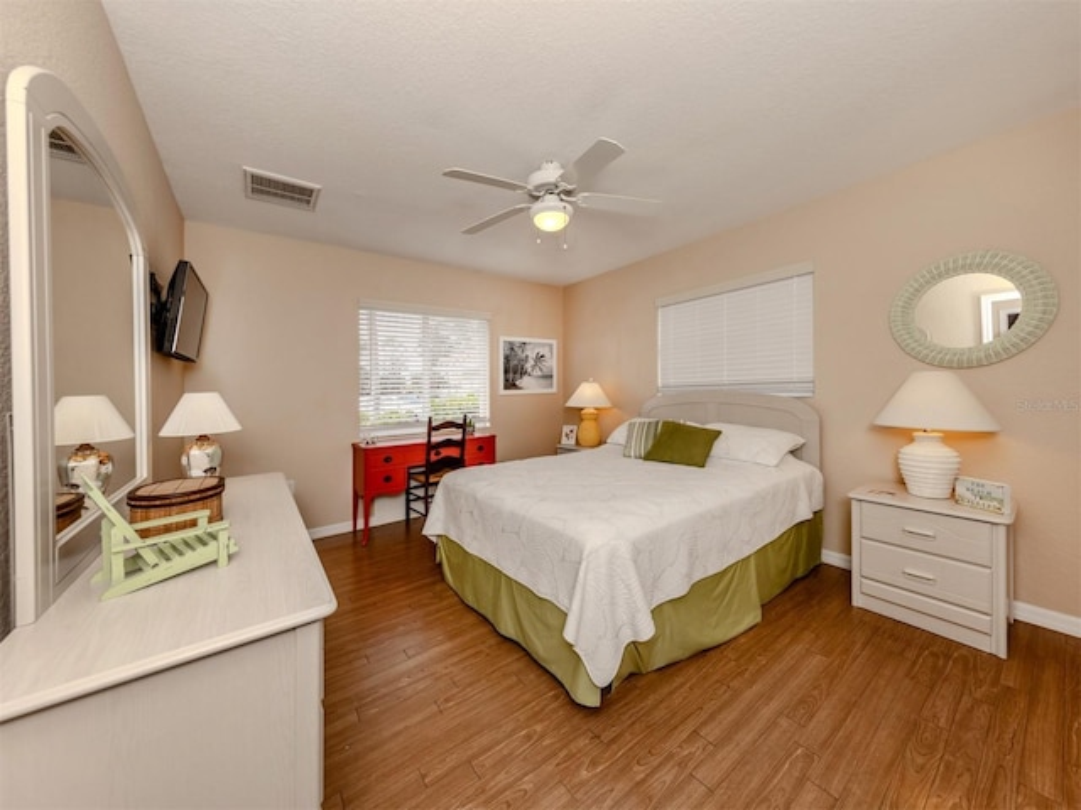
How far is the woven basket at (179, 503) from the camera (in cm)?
121.1
